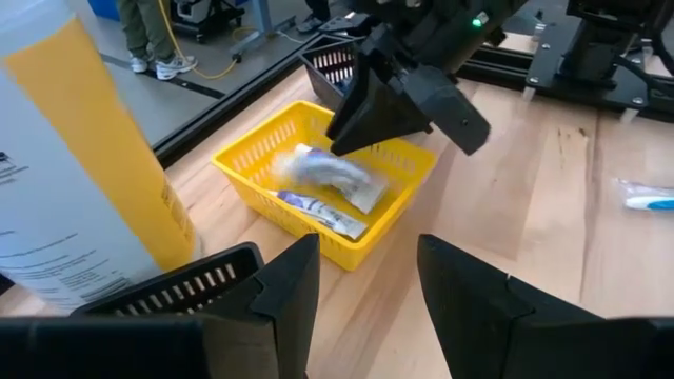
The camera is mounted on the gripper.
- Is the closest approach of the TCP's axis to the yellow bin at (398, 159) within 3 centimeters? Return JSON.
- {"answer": false}
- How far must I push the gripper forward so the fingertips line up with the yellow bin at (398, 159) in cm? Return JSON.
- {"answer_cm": 18.7}
